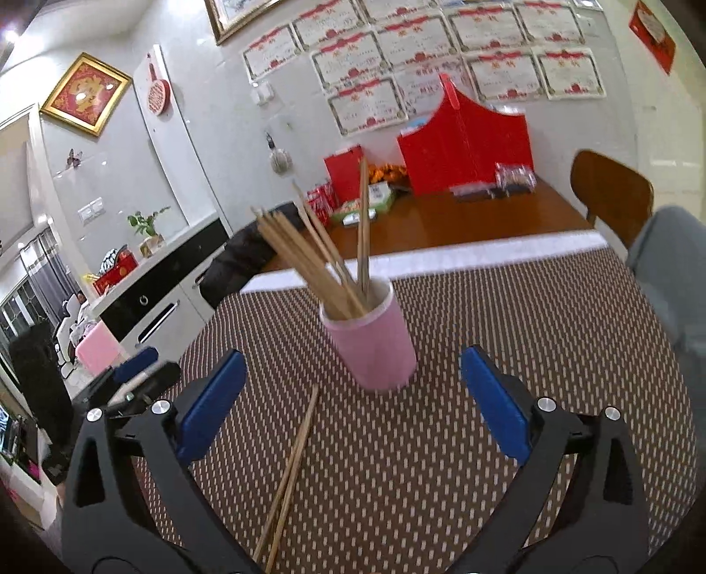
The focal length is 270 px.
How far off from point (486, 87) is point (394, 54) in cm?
33.9

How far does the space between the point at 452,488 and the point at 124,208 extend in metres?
1.719

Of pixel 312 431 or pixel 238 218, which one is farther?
pixel 238 218

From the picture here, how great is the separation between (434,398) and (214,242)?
1396 mm

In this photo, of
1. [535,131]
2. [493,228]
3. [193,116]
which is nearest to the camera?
[493,228]

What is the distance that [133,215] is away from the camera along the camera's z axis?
1.015m

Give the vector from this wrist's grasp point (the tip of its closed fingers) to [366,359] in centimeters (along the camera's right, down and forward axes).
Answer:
(1.1, 4.7, 12.5)

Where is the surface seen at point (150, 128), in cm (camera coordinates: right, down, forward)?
(-125.3, -88.2, 114.2)

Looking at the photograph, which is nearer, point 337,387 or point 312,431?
point 312,431

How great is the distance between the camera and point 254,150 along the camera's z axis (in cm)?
111.3

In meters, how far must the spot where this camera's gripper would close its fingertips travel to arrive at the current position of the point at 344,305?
0.157

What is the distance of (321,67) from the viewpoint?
32.33 inches

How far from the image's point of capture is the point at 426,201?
76.5 cm

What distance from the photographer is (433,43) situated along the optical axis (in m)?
0.659

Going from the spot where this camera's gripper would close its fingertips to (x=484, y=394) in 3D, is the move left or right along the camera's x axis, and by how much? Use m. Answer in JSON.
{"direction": "right", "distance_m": 0.048}

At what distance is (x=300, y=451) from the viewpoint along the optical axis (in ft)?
0.792

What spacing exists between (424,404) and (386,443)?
0.188ft

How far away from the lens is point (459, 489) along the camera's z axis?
16.1 cm

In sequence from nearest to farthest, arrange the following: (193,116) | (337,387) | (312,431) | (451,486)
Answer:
(451,486) < (312,431) < (337,387) < (193,116)

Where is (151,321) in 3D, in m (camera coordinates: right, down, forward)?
(-0.901, 0.219, 0.951)

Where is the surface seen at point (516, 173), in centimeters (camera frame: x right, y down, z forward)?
(45.7, -27.9, 63.2)

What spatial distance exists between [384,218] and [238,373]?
0.693 meters

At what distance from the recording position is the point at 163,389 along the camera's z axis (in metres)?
0.146

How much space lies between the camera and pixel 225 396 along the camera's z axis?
0.091 meters

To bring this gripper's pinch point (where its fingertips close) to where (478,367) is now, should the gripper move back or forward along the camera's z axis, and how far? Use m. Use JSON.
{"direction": "back", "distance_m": 0.034}

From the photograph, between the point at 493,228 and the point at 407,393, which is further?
the point at 493,228

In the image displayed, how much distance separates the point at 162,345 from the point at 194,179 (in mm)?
912
